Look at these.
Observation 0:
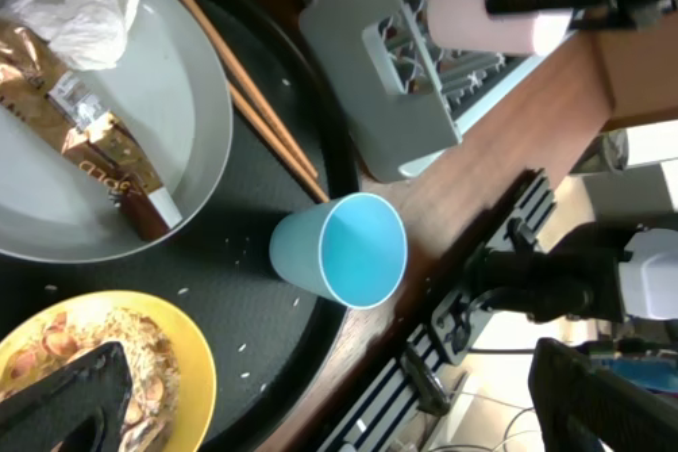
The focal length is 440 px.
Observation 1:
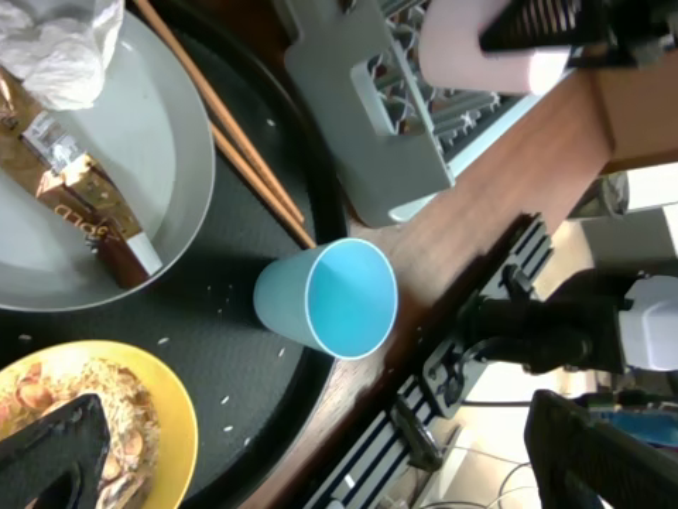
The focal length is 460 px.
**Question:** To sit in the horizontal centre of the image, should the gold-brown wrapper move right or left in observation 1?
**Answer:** Right.

